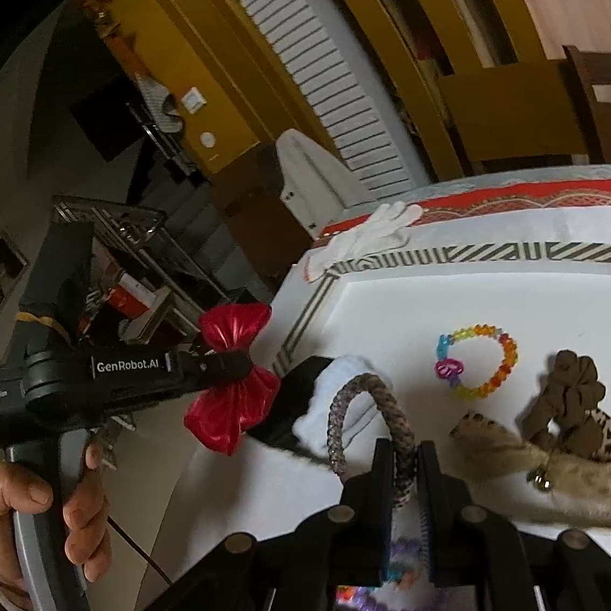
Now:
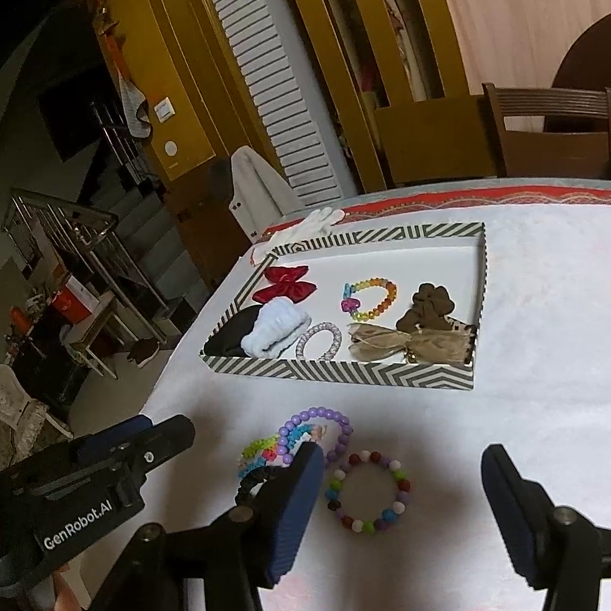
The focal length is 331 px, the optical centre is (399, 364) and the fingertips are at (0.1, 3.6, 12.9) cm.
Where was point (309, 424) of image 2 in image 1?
[398, 563]
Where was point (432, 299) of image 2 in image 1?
[579, 387]
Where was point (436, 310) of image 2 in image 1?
[584, 403]
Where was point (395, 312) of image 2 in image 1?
[517, 390]
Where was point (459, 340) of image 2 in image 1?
out of view
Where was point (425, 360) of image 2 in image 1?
[566, 496]
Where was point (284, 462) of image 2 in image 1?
[362, 606]
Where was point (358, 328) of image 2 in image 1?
[466, 430]
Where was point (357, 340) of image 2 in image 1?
[465, 453]
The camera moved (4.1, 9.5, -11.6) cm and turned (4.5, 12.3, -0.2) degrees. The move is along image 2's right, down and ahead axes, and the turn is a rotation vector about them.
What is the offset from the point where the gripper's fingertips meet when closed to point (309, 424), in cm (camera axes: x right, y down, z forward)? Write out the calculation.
In image 1: (398, 563)
Lens distortion: too large to triangulate
Estimated depth ≈ 28.7 cm
Right of the camera ≈ -8.1 cm
Down from the camera ≈ 5.4 cm
Offset = (right, down, depth) − fingertips = (-8.1, 5.4, 28.7) − (0.1, 3.6, 12.9) = (-8.2, 1.8, 15.8) cm
Would closing now pinch that exact spot? no
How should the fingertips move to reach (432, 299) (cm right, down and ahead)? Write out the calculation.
In image 1: (579, 387)
Lens distortion: large, but it has little effect on this depth
Corrected for the turn = (579, 387) rotated by (-4.5, -12.3, 0.2) degrees = (496, 411)
Disparity in y = 411 − 299 = 112 px
Pixels from centre = 411 − 364 = 47 px
Depth = (focal length × move down − pixels from centre × move ahead) ÷ disparity = (331 × 9.5 − 47 × (-11.6)) ÷ 112 = (3144.5 − (-545.2)) ÷ 112 = 3689.7 ÷ 112 = 32.9 cm
Right of the camera = (x − centre x) × depth ÷ focal length = (432 − 399) × 32.9 ÷ 331 = 3.3 cm
Down from the camera = (y − centre y) × depth ÷ focal length = (299 − 364) × 32.9 ÷ 331 = -6.5 cm
Offset = (right, down, depth) − fingertips = (3.3, -6.5, 32.9) − (0.1, 3.6, 12.9) = (3.2, -10.1, 20.0) cm
Would closing now pinch that exact spot? no
